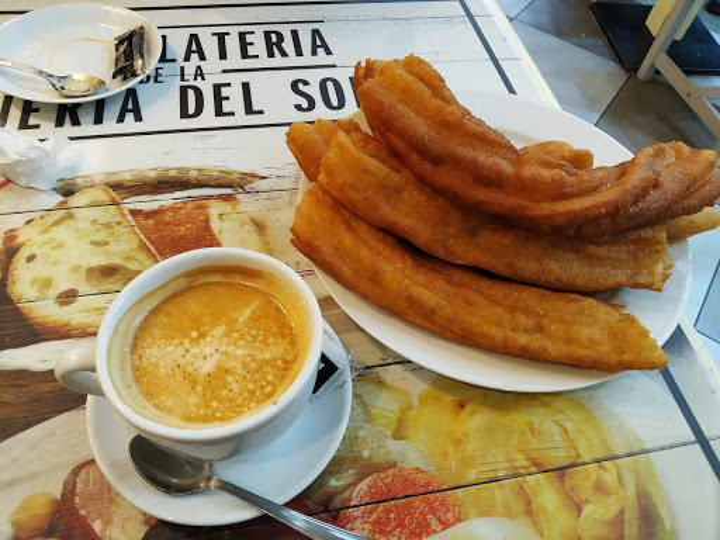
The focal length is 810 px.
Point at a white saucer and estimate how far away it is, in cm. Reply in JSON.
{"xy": [245, 471], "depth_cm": 37.7}
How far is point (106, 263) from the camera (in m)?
0.478
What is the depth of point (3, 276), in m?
0.468
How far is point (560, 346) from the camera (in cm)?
40.6
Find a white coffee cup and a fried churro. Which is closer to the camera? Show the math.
White coffee cup: pixel (213, 436), depth ~ 33.7 cm
Fried churro: pixel (467, 227), depth ~ 43.8 cm
Compare the depths: 33.7 < 43.8
Closer: white coffee cup
